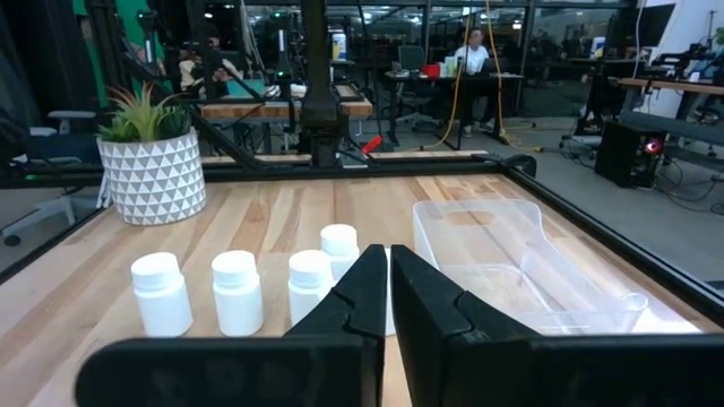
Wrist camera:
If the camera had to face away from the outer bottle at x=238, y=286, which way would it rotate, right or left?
Right.
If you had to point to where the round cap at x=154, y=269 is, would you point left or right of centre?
Left.
